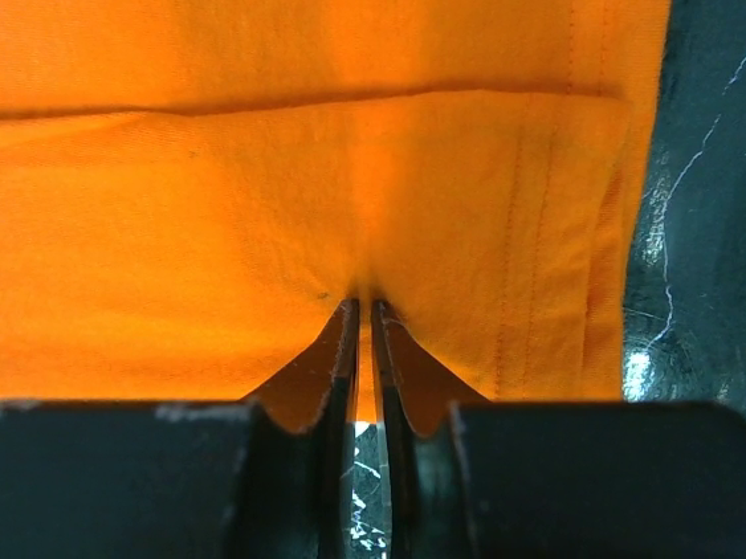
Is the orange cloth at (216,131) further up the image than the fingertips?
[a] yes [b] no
[a]
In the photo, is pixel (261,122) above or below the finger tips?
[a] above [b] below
[a]
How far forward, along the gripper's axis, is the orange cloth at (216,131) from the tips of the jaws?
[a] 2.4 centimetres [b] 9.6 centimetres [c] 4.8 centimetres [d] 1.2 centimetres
[a]
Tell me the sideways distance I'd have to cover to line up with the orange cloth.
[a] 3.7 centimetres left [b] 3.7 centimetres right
[a]
